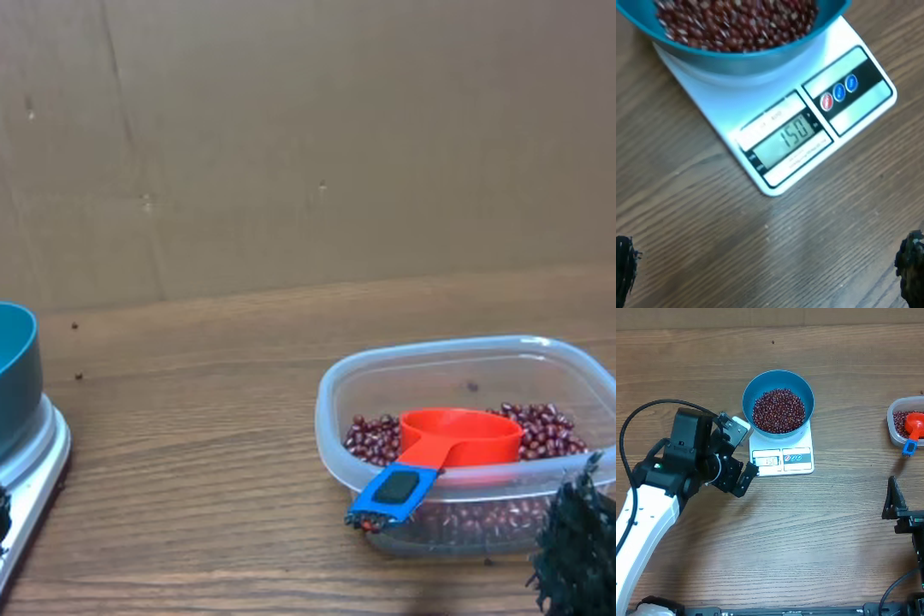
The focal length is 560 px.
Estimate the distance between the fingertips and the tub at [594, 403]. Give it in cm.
26.8 cm.
